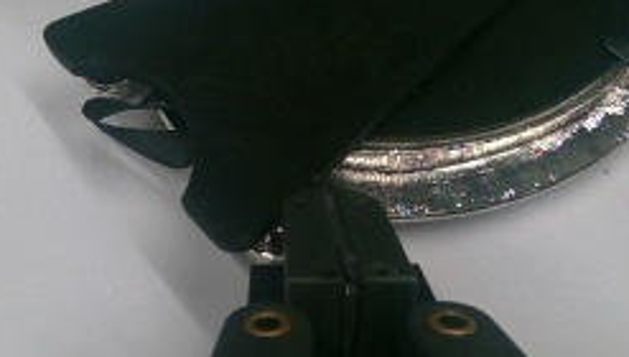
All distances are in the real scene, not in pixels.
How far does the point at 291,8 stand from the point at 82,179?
0.06 meters

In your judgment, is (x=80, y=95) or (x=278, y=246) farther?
(x=80, y=95)

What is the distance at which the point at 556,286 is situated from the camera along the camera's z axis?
0.386 feet

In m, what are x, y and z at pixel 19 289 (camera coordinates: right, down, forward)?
(-0.058, 0.022, 0.104)

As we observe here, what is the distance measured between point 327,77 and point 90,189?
0.184 feet

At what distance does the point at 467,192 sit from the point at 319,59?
0.124ft

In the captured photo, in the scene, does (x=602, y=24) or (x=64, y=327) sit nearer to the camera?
(x=64, y=327)

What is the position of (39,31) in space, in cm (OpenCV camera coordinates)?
(-7.1, -3.8, 13.9)

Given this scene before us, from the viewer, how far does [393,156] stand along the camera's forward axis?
10.1 centimetres

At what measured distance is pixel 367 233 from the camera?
8.3 centimetres

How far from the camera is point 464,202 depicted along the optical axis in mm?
102

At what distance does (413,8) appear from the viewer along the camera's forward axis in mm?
121

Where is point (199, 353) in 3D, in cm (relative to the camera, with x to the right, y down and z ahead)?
(-2.2, 3.3, 10.2)

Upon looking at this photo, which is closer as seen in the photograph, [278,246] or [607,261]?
[278,246]

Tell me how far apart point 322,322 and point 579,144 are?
6.4 cm

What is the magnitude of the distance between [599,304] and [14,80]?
0.464 feet

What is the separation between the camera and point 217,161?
97 millimetres

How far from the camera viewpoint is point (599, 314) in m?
0.12

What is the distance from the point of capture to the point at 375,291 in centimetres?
7.2

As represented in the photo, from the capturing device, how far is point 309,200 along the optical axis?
9.2 cm
